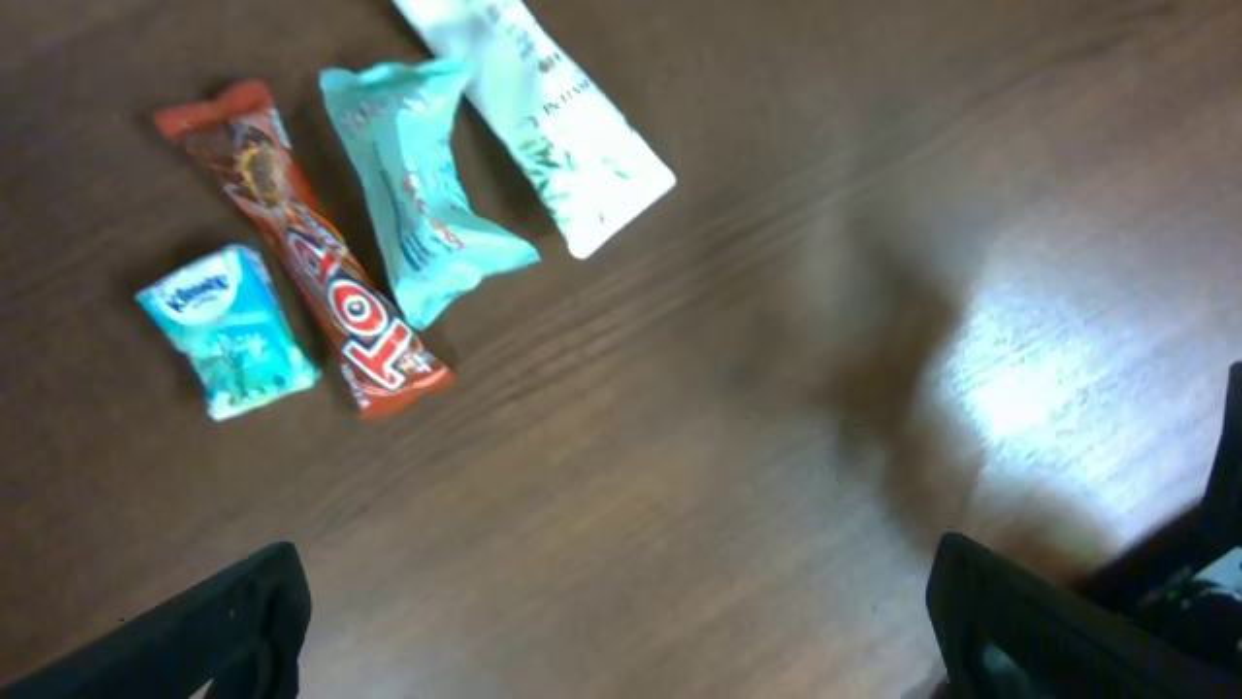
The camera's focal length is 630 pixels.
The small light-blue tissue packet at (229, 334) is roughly five centimetres across.
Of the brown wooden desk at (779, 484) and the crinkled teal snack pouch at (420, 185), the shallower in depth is the crinkled teal snack pouch.
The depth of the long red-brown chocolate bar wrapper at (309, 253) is thirty centimetres.
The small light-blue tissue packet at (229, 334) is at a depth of thirty centimetres.
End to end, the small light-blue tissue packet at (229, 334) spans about seven centimetres.
